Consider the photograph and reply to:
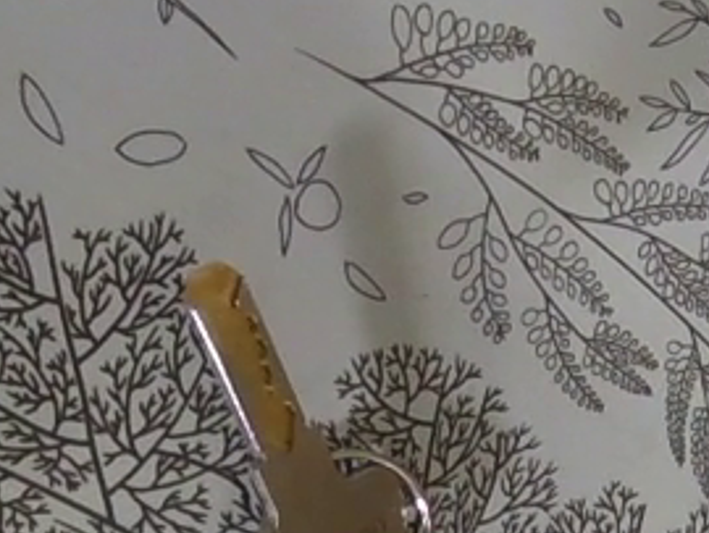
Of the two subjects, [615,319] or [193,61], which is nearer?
[193,61]

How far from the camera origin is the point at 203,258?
0.117m

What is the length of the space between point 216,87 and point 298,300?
2.6 cm

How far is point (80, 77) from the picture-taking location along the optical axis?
0.111 m

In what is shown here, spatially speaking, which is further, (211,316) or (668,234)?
(668,234)

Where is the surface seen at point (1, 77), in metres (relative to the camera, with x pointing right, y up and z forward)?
(-0.037, 0.020, 0.108)

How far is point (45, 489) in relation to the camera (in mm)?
113

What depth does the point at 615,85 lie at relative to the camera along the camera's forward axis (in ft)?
0.438

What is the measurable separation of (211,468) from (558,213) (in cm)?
5.4

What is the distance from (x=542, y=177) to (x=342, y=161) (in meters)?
0.027

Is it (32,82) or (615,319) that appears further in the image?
(615,319)

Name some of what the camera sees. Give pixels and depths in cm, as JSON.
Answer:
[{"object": "silver key", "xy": [303, 510], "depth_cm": 12.1}]

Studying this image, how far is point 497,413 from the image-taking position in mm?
132

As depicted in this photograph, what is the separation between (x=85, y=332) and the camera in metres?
0.113

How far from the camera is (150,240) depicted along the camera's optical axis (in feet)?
0.376

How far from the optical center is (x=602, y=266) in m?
0.135

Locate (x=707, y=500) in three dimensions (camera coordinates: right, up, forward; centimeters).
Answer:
(5.1, -3.4, 14.4)
